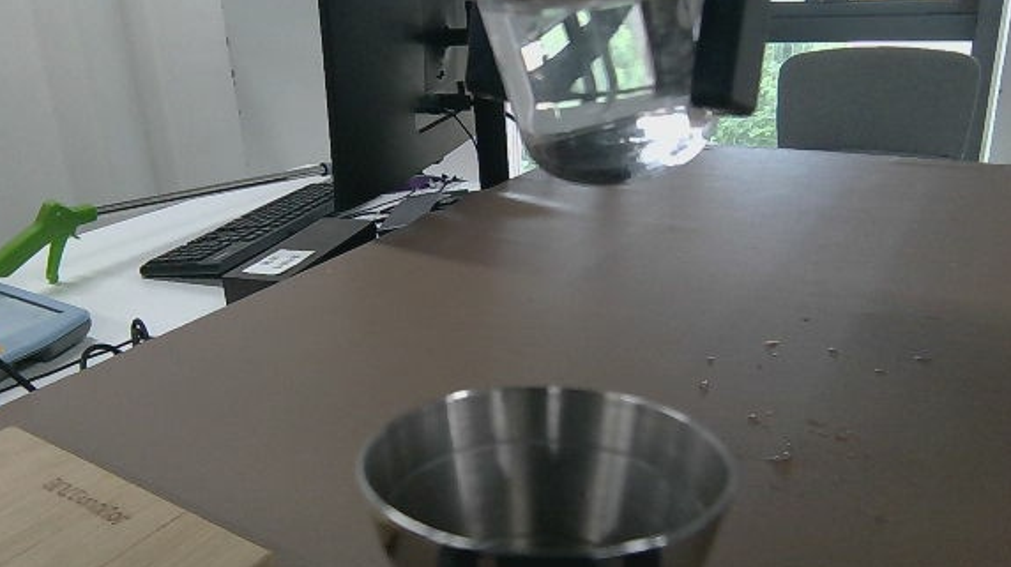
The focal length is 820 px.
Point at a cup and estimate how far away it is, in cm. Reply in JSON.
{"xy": [589, 4], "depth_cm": 14.0}
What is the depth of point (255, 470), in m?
0.488
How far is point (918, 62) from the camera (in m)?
1.799
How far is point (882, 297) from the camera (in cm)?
66.9
